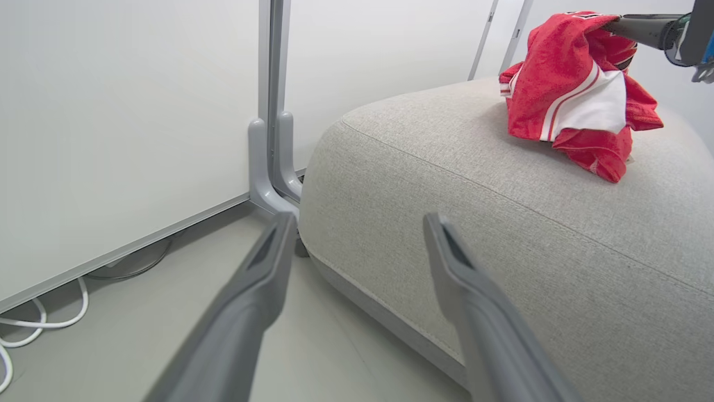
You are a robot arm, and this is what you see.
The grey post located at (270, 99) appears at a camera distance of 681 millimetres.
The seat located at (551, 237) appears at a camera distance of 322 millimetres.
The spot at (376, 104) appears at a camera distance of 526 millimetres.
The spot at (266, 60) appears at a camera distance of 629 millimetres.
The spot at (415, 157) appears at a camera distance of 408 millimetres.
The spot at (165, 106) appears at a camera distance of 517 millimetres.
